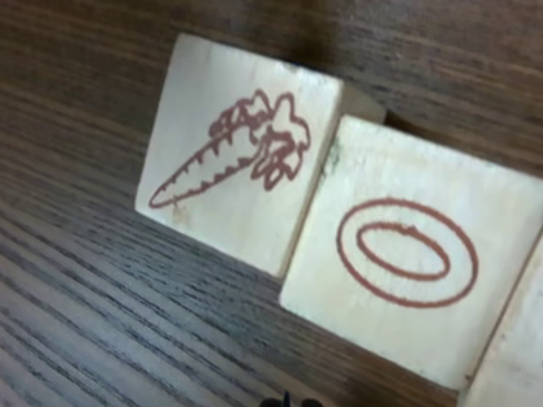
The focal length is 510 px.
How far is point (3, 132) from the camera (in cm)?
13.6
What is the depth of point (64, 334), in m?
0.136
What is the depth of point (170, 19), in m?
0.112
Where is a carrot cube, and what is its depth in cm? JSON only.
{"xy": [238, 153], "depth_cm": 7.5}
